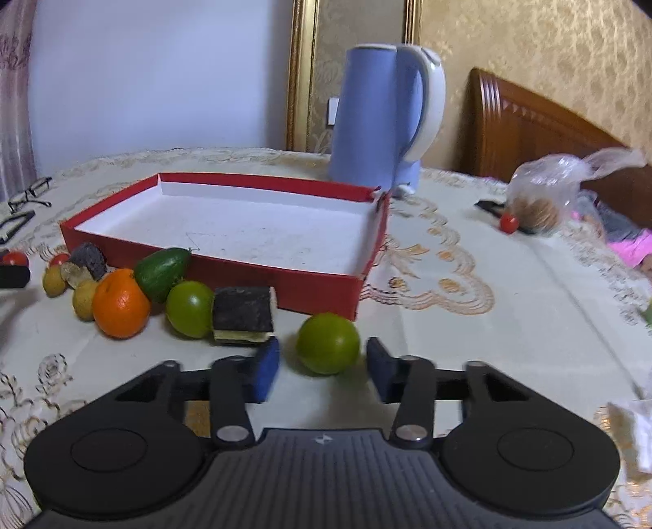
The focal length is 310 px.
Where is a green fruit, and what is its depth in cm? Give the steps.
Location: (327, 340)
Edges: (323, 374), (333, 314)
Apparent span = sqrt((333 - 323)^2 + (374 - 314)^2) = 61 px
True span: about 3.1 cm
Distance from the camera = focal length * true span / apparent span = 310 * 3.1 / 61 = 15.8 cm
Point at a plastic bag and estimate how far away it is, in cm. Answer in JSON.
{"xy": [542, 190], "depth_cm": 31.1}
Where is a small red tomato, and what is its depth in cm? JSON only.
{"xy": [508, 221], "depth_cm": 34.6}
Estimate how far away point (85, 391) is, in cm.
12.4
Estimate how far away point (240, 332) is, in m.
0.154
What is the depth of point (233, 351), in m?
0.166
